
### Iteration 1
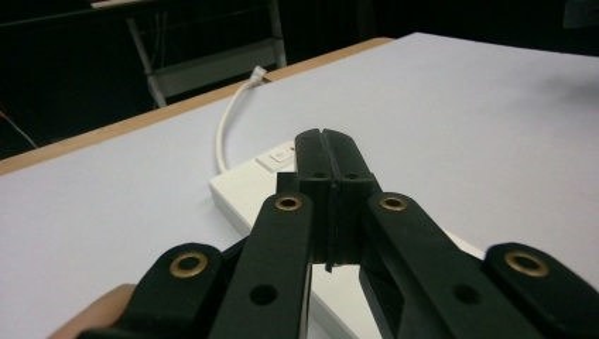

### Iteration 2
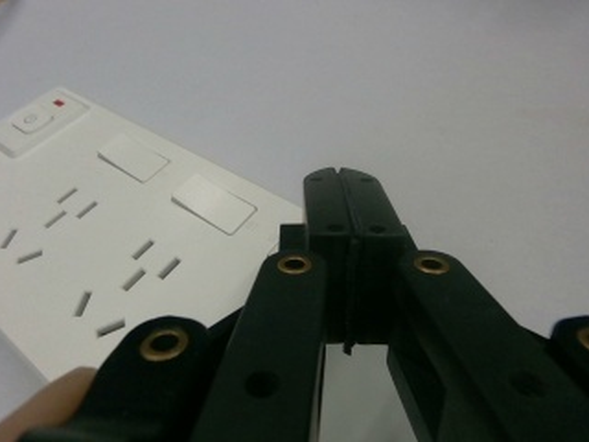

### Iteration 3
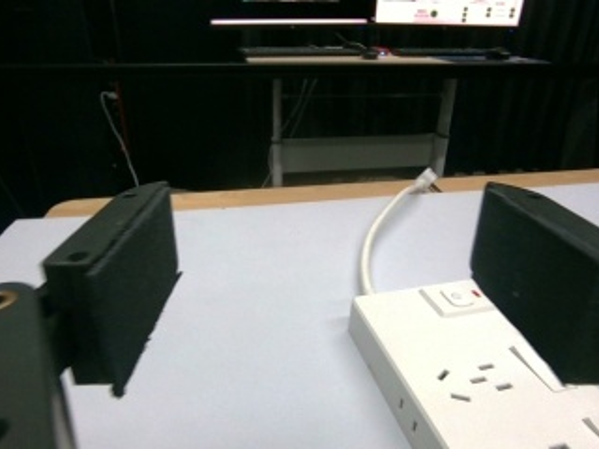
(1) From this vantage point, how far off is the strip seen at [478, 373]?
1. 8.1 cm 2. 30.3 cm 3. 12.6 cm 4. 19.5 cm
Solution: 4
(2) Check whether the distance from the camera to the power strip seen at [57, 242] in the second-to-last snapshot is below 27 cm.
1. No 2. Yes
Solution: 2
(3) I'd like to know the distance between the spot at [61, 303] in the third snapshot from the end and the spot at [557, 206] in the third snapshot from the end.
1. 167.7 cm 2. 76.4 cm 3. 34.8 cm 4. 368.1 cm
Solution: 3
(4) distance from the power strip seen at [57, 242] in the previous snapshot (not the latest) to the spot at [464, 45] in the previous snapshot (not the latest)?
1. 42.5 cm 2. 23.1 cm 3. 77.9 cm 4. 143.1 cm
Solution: 2
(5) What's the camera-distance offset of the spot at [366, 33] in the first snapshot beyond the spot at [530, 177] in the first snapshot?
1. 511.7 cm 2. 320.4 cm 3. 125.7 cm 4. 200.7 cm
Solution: 3
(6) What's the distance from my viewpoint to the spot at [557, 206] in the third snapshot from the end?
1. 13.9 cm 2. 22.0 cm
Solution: 2
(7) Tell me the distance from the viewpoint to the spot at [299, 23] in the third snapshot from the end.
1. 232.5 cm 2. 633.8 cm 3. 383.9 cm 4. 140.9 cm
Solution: 1
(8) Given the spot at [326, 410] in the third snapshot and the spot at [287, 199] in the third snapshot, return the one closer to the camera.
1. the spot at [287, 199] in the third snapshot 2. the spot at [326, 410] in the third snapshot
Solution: 2
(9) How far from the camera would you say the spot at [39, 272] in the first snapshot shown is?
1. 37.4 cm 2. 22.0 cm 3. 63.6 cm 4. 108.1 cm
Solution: 2
